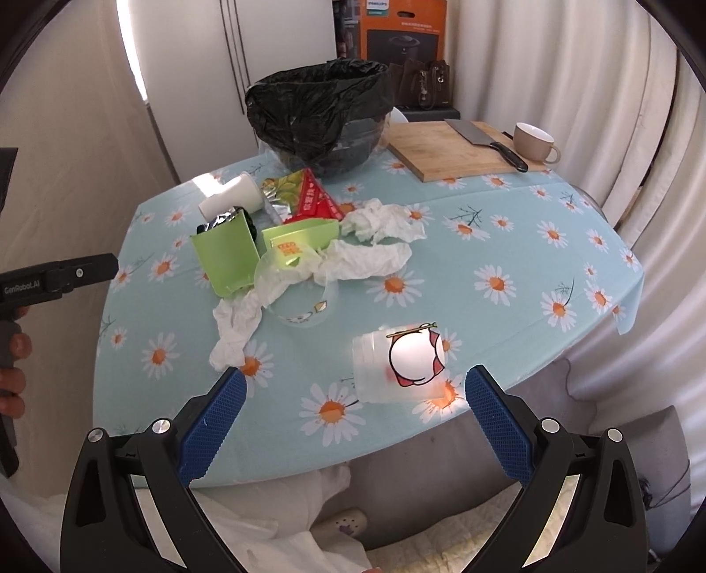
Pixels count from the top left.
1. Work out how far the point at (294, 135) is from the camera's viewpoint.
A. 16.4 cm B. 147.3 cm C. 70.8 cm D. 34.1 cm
D
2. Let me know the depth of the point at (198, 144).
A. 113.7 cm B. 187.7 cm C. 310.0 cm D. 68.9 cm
A
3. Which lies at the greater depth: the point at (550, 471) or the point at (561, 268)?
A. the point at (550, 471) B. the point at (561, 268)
B
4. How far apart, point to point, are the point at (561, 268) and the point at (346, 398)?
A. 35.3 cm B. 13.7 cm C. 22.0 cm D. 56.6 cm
A
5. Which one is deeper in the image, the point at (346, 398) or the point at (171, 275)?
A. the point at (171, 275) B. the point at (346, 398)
A
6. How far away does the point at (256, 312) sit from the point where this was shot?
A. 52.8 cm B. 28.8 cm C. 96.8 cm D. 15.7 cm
B
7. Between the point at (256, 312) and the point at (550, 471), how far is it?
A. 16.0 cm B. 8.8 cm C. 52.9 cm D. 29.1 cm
D
